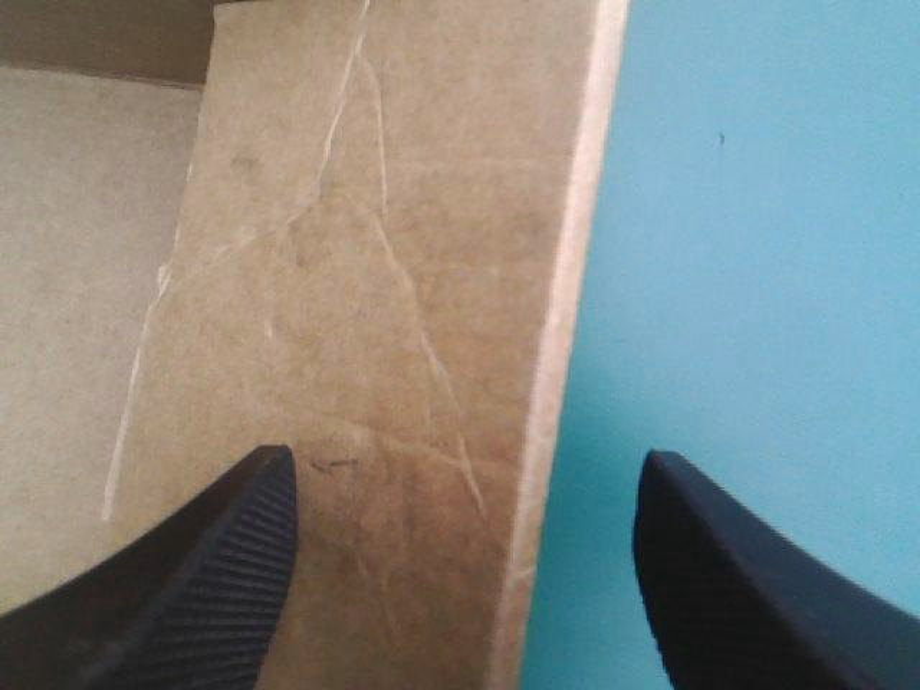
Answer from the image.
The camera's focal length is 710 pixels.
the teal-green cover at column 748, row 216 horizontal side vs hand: right
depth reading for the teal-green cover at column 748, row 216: 208mm
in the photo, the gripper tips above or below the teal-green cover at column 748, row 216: below
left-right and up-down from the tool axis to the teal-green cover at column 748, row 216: right by 83mm and up by 26mm
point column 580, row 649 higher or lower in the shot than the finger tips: lower
